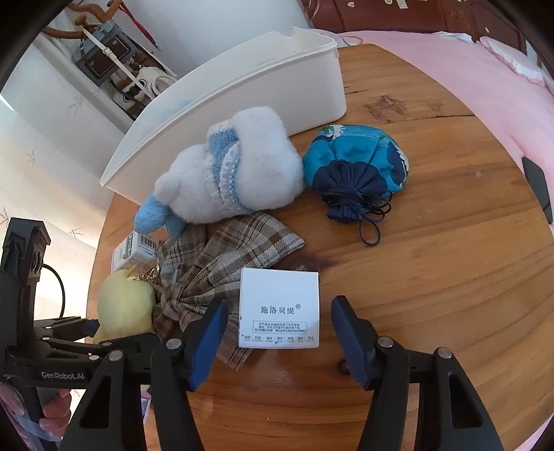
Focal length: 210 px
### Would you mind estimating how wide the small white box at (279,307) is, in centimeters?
4cm.

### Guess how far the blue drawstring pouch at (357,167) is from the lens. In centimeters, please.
12cm.

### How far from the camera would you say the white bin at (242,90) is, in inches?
6in.

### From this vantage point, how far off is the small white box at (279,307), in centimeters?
10cm.

